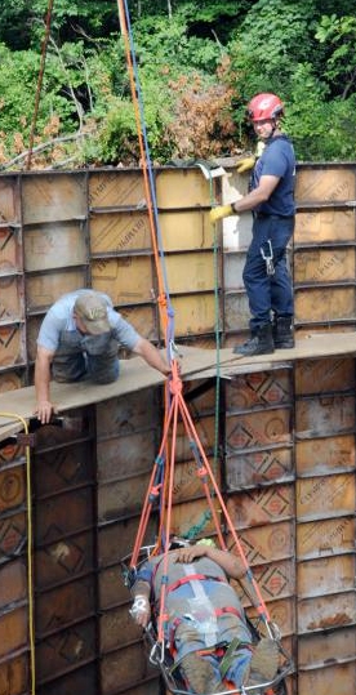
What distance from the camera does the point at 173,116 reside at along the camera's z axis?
17.2m

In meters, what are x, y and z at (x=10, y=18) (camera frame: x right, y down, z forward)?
(-3.13, -6.17, 21.25)

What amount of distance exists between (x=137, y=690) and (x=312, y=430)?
3.19m

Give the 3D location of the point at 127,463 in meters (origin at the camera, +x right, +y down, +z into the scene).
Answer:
(-0.48, 1.10, 10.73)

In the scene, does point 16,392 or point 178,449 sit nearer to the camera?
point 16,392

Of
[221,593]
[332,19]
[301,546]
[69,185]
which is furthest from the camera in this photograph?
[332,19]

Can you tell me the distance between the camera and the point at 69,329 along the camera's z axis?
345 inches

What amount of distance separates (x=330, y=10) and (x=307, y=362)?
9.54 metres

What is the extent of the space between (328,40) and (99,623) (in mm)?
11900

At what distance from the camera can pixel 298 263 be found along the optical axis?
37.3ft

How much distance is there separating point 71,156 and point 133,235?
6.91 metres

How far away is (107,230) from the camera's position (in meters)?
10.3

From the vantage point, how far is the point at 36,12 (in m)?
20.5

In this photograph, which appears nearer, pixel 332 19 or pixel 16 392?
pixel 16 392

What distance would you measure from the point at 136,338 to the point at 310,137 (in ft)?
25.6

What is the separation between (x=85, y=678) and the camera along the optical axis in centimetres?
1069

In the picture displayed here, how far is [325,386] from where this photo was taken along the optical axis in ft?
38.9

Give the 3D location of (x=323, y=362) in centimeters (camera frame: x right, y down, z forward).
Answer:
(151, 16, 1180)

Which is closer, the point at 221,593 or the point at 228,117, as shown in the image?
the point at 221,593

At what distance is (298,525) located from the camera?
11961mm

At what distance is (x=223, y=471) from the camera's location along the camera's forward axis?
1143cm

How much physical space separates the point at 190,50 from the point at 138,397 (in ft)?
35.9

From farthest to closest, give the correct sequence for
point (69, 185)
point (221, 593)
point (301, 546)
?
point (301, 546)
point (69, 185)
point (221, 593)
